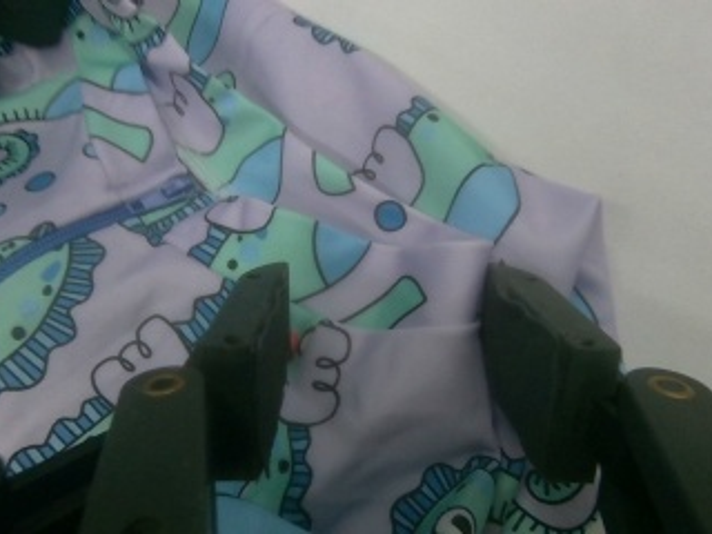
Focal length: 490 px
**Question:** Tell me the distance between the camera and the spot at pixel 688,343.
**Answer:** 11.0 centimeters or so.

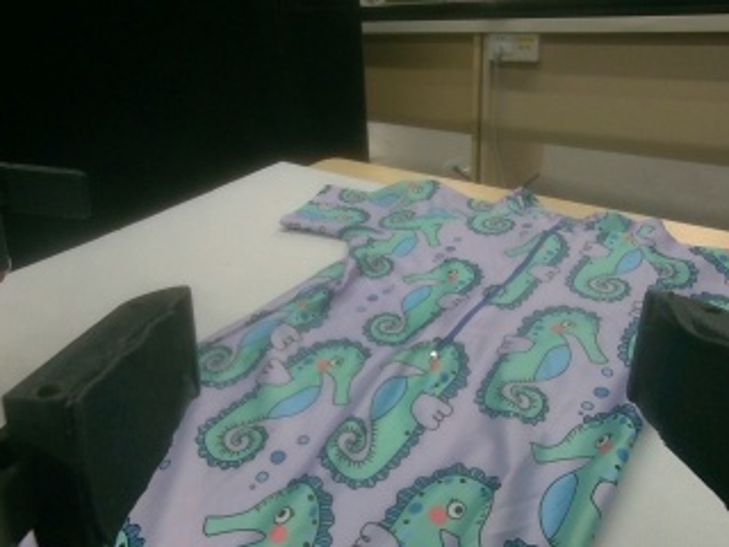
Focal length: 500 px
**Question:** Tell me the distance between the camera and the spot at pixel 463,276.
**Answer:** 39.9 centimeters or so.

